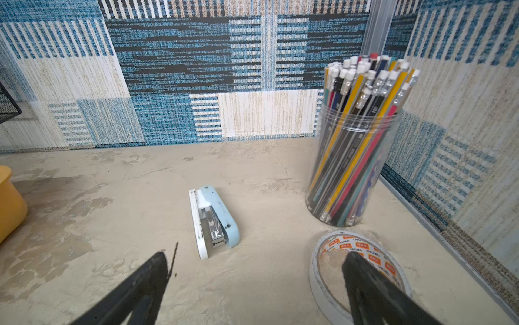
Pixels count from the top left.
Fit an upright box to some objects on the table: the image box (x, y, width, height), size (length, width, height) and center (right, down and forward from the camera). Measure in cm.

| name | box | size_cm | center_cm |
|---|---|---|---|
| light blue stapler | [189, 185, 51, 74] | [9.5, 4.9, 3.0] | [-6.5, 7.3, 25.1] |

